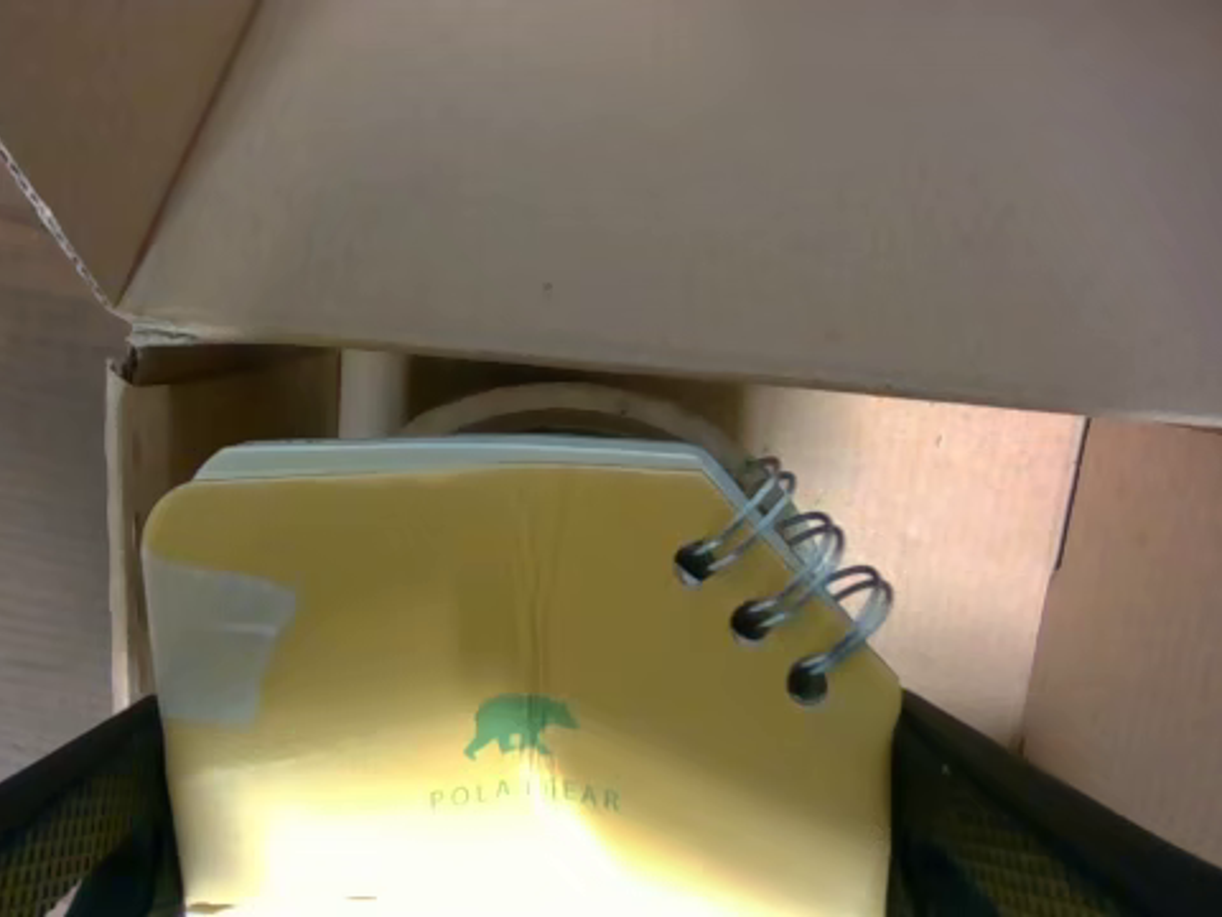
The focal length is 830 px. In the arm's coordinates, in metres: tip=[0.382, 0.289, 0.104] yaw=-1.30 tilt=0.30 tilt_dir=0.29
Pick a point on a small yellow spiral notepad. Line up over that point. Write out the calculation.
Small yellow spiral notepad: pixel (484, 734)
Spot straight below the gripper: (530, 758)
Offset right in the image: about -0.005 m
Offset up in the image: about 0.005 m
Image right, in the arm's axes = (cos(yaw), sin(yaw)) = (cos(-1.30), sin(-1.30)) = (0.267, -0.964)
Image up, in the arm's axes = (-sin(yaw), cos(yaw)) = (0.964, 0.267)
Move = offset right * image right + offset up * image up = -0.005 * (0.267, -0.964) + 0.005 * (0.964, 0.267) = (0.003, 0.006) m
Goal = tip + move = (0.382, 0.289) + (0.003, 0.006) = (0.385, 0.295) m
Distance to move = sqrt(0.003^2 + 0.006^2) = 0.007 m
Lined up before the move (within 0.02 m)? 0.007 < 0.02, so yes
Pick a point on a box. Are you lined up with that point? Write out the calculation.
Box: pixel (978, 202)
Spot straight below the gripper: (530, 758)
Offset right in the image: about 0.066 m
Offset up in the image: about 0.069 m
Image right, in the arm's axes = (cos(yaw), sin(yaw)) = (cos(-1.30), sin(-1.30)) = (0.267, -0.964)
Image up, in the arm's axes = (-sin(yaw), cos(yaw)) = (0.964, 0.267)
Move = offset right * image right + offset up * image up = 0.066 * (0.267, -0.964) + 0.069 * (0.964, 0.267) = (0.084, -0.045) m
Goal = tip + move = (0.382, 0.289) + (0.084, -0.045) = (0.466, 0.244) m
Distance to move = sqrt(0.084^2 + (-0.045)^2) = 0.095 m
Lined up (within 0.02 m)? 0.095 >= 0.02, so no
